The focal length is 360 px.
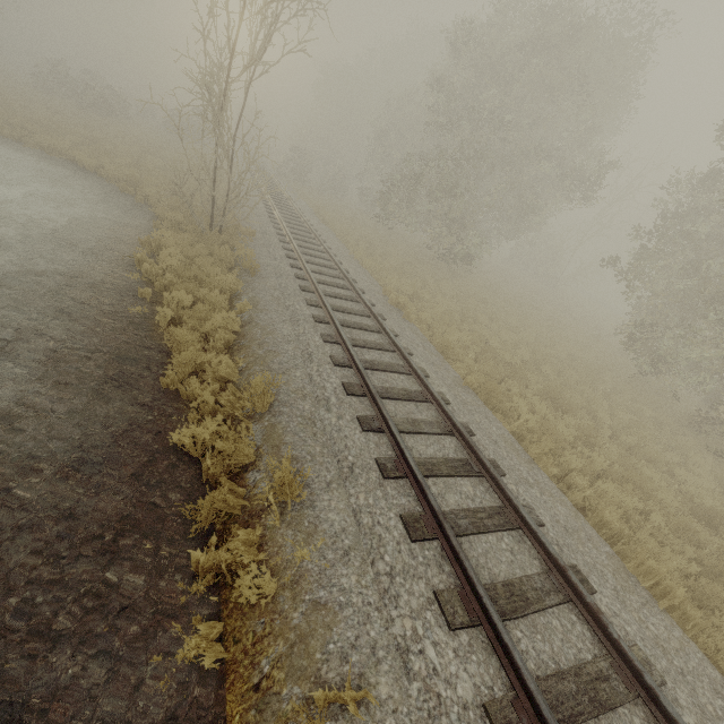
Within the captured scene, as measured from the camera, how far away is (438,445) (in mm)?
6551

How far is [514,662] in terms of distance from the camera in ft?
11.7

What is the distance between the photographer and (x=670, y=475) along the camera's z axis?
391 inches

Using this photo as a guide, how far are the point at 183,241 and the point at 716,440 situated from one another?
19.5 metres

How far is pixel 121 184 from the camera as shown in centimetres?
1514

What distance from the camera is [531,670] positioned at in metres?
3.76

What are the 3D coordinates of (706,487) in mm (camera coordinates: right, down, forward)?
(9003, 3267, 9461)

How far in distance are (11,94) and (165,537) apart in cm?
3452

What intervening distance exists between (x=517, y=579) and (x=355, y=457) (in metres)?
2.64

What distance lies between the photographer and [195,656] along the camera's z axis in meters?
3.53

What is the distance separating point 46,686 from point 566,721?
4.65 metres

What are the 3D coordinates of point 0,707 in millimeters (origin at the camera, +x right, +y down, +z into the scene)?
(-2874, 2748, 2879)

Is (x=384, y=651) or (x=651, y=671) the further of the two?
(x=651, y=671)

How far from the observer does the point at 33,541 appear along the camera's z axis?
3875 mm

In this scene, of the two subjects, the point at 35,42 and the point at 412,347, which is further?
the point at 35,42

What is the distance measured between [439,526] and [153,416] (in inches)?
184

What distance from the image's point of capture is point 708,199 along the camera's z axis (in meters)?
15.6

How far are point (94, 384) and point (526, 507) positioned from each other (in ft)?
24.1

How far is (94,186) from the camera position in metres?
14.9

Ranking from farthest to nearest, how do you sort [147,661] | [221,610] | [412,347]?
[412,347] → [221,610] → [147,661]

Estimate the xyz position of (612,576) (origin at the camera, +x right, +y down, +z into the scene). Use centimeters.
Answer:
(381, 326, 550)

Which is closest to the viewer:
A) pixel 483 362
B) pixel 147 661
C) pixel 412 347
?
pixel 147 661

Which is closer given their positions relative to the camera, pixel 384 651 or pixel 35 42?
pixel 384 651
